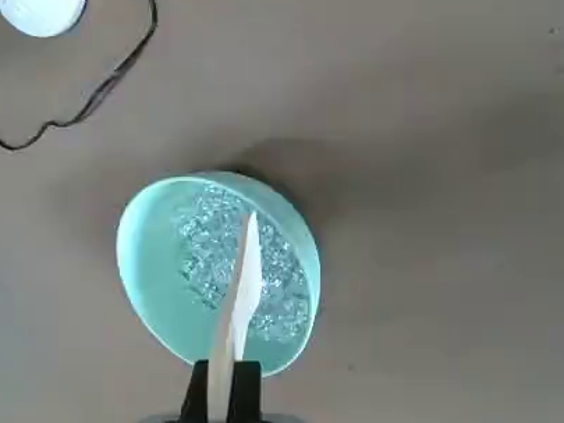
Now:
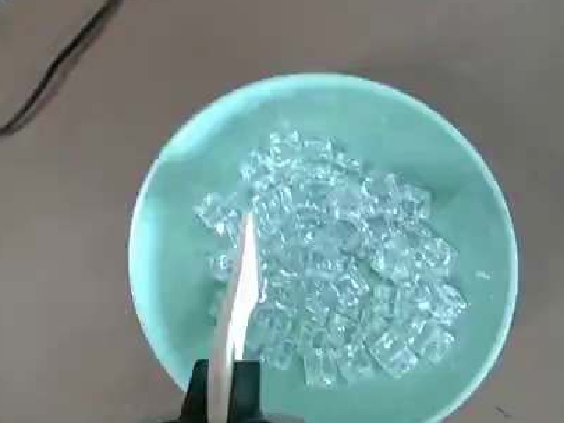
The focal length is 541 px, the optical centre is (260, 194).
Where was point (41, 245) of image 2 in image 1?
[92, 197]
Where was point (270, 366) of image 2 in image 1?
[205, 314]
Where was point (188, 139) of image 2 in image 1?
[148, 197]
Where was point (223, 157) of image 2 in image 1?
[180, 196]
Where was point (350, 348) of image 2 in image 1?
hidden
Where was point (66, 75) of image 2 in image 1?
[107, 94]
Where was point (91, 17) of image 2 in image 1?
[122, 59]
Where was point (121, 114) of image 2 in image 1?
[140, 129]
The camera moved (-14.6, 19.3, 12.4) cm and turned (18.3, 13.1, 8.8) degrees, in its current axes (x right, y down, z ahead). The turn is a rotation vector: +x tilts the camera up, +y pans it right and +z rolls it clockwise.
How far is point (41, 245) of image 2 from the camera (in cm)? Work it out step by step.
Match in image 1: (92, 197)
Lens distortion: small
Without the rotation = (92, 197) rotated by (-18.3, -13.1, -8.8) degrees = (-57, 429)
Shift in y = 429 − 245 = 184 px
Pixels from centre = 429 − 194 = 235 px
Depth = (focal length × move down − pixels from centre × move ahead) ÷ shift = (541 × 19.3 − 235 × 12.4) ÷ 184 = (10441.3 − 2914) ÷ 184 = 7527.3 ÷ 184 = 40.9 cm
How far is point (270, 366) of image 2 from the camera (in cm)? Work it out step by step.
Match in image 1: (205, 314)
Lens distortion: small
Without the rotation = (205, 314) rotated by (-18.3, -13.1, -8.8) degrees = (95, 549)
Shift in y = 549 − 366 = 183 px
Pixels from centre = 549 − 194 = 355 px
Depth = (focal length × move down − pixels from centre × move ahead) ÷ shift = (541 × 19.3 − 355 × 12.4) ÷ 183 = (10441.3 − 4402) ÷ 183 = 6039.3 ÷ 183 = 33.0 cm
